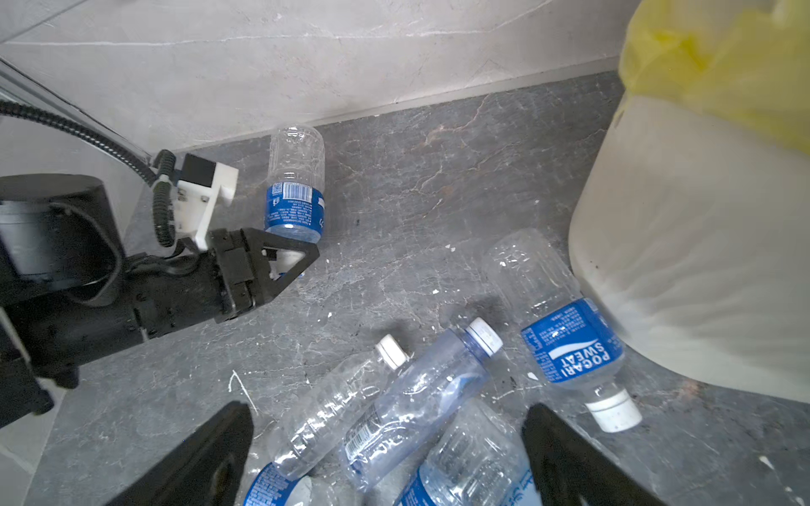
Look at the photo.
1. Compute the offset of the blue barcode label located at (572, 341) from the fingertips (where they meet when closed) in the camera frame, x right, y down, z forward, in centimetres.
(14.5, 1.4, 12.6)
